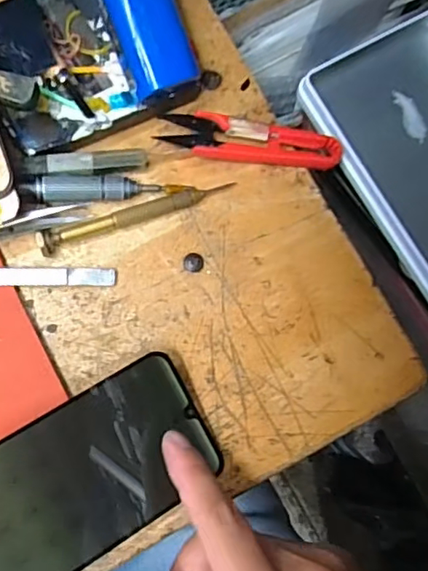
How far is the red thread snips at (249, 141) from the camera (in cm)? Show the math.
Edge pixels: (162, 117), (342, 151)
Real span parallel to the image plane ≈ 10.0 cm
Apparent span = √((342 − 162)² + (151 − 117)²) = 183 px
Focal length ≈ 550 px
Depth = focal length × real span ÷ apparent span = 550 × 10.0 ÷ 183 = 30.1 cm
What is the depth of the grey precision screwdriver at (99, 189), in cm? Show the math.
Edge pixels: (18, 190), (162, 187)
Real span parallel to the image plane ≈ 7.4 cm
Apparent span = √((162 − 18)² + (190 − 187)²) = 144 px
Depth = focal length × real span ÷ apparent span = 550 × 7.4 ÷ 144 = 28.3 cm
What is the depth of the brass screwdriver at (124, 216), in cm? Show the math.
Edge pixels: (41, 249), (232, 182)
Real span parallel to the image plane ≈ 10.6 cm
Apparent span = √((232 − 41)² + (249 − 182)²) = 202 px
Depth = focal length × real span ÷ apparent span = 550 × 10.6 ÷ 202 = 28.9 cm
